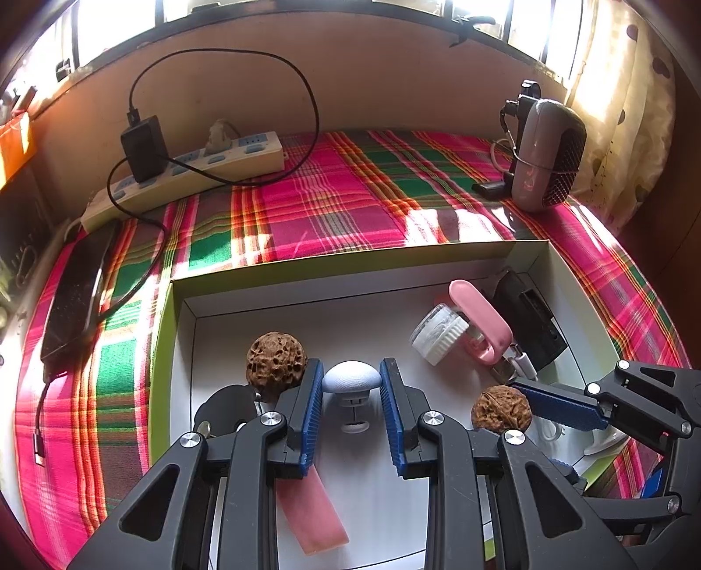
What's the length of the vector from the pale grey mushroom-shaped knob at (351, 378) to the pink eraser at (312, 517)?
About 2.3 inches

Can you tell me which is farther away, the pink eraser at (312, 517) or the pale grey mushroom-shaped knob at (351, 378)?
The pale grey mushroom-shaped knob

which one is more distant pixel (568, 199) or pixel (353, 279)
Pixel (568, 199)

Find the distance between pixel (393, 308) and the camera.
About 6.1 inches

